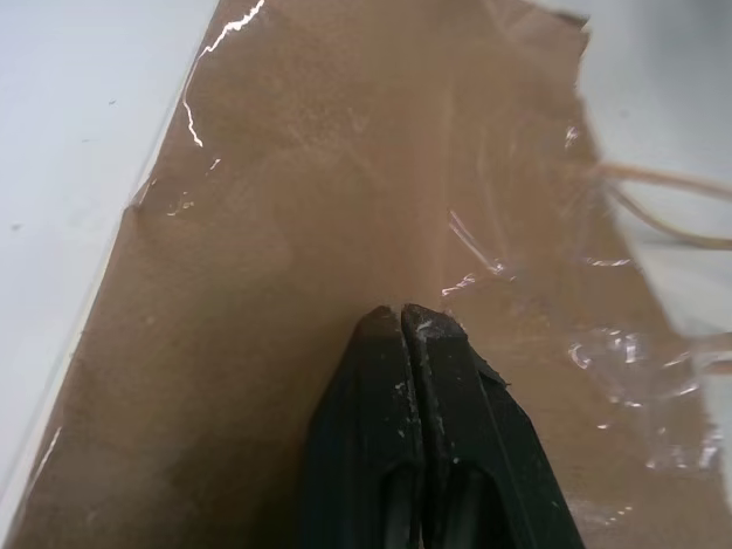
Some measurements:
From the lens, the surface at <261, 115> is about 0.106 m away.
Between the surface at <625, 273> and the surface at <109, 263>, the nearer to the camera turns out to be the surface at <109, 263>.
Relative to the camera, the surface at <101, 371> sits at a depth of 0.074 m.
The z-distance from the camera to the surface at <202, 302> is 0.085 m.
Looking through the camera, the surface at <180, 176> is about 0.093 m away.
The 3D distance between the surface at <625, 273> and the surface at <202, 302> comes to 0.114 m.
